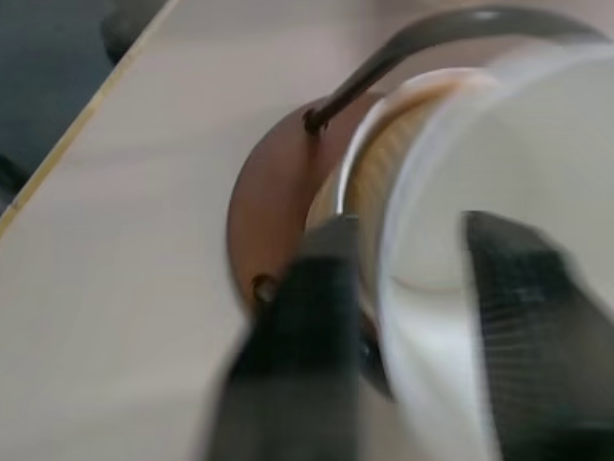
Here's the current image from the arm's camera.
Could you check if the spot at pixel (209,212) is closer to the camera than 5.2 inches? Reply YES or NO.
NO.
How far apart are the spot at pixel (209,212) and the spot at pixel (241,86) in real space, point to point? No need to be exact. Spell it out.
Two inches.
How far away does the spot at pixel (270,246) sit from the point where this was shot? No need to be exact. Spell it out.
Nine inches.
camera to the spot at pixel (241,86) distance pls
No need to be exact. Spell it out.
Ten inches.
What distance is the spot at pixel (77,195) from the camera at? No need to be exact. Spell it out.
Nine inches.
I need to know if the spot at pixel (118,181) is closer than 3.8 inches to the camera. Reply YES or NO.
NO.
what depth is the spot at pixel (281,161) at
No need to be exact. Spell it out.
Nine inches.
